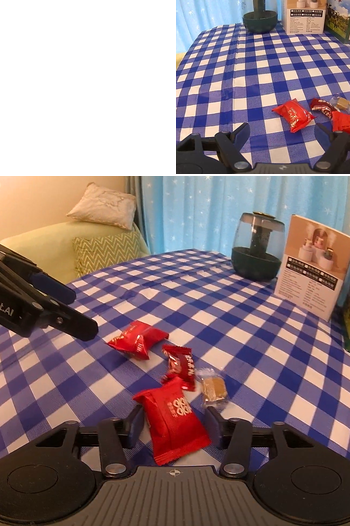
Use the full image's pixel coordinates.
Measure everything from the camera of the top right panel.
Q1. Between the spot at pixel column 235, row 100 and the blue-and-white checked tablecloth at column 249, row 66, which is further from where the shot was taken?
A1. The blue-and-white checked tablecloth at column 249, row 66.

Q2. camera distance: the spot at pixel column 243, row 42 less than the spot at pixel column 206, row 9? (yes/no)
A2. Yes

Q3. Guess how far the spot at pixel column 235, row 112 is from the lens.
A3. Its depth is about 24.8 cm.

